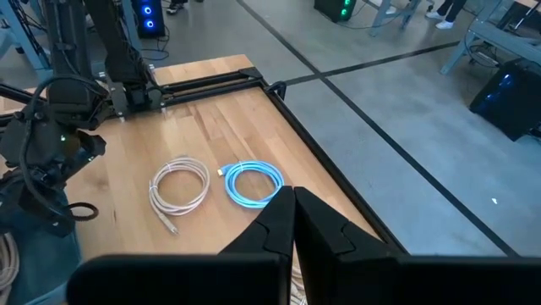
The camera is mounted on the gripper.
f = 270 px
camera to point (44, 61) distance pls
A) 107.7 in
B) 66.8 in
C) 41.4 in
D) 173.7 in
B
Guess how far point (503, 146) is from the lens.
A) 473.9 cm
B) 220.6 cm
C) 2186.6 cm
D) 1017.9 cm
B
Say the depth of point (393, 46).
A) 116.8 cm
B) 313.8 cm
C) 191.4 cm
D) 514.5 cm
B
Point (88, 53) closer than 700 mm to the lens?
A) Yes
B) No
A
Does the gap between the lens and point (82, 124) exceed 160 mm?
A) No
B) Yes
B
